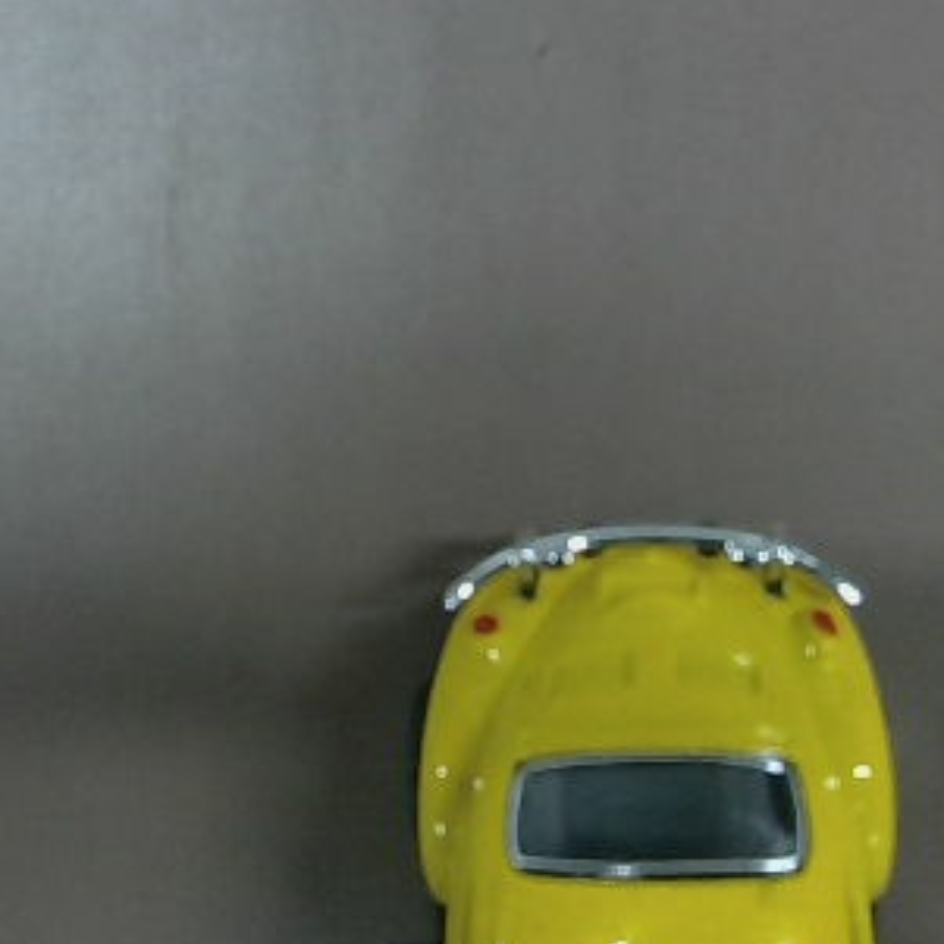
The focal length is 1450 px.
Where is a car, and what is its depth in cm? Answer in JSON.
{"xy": [653, 860], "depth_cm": 13.0}
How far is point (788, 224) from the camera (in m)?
0.154
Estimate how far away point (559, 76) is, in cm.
15.3
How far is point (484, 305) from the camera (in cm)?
15.7
